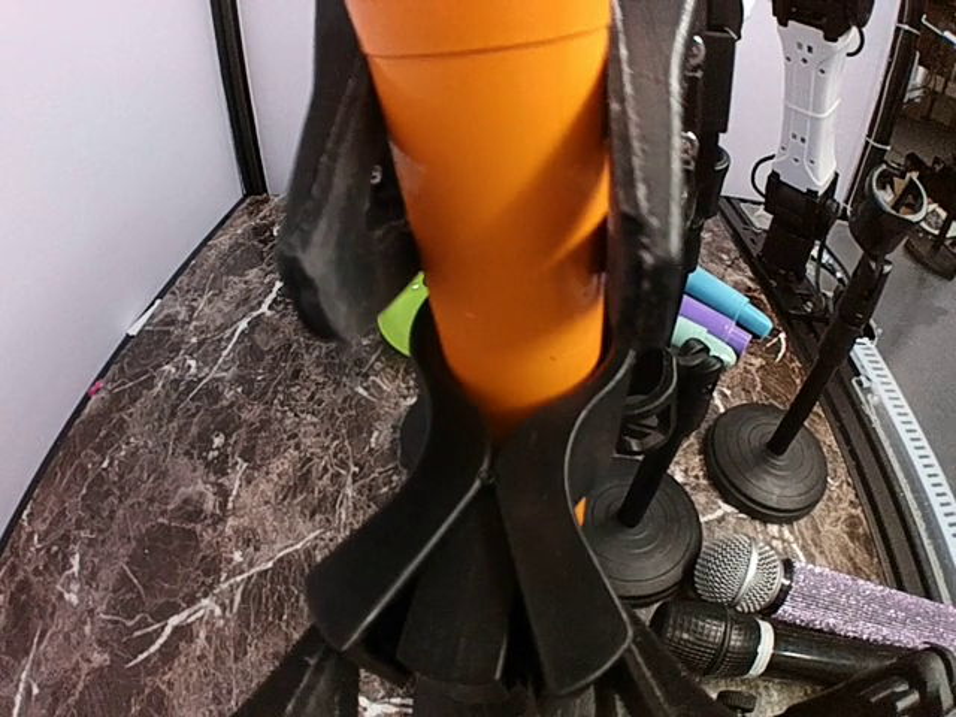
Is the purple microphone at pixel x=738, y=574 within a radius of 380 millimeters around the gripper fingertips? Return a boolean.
true
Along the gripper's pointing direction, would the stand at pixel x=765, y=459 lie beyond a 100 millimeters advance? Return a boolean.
true
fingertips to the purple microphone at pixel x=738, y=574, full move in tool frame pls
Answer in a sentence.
Move 157 millimeters right, 130 millimeters down and 119 millimeters forward.
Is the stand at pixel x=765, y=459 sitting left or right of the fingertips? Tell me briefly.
Right, as far as I can tell.
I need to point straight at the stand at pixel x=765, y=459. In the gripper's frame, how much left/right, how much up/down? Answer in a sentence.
In the end effector's frame, pointing the fingers straight at the stand at pixel x=765, y=459 calls for a shift of 226 millimeters right and 121 millimeters down.
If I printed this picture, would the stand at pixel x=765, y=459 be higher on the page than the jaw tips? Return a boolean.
True.
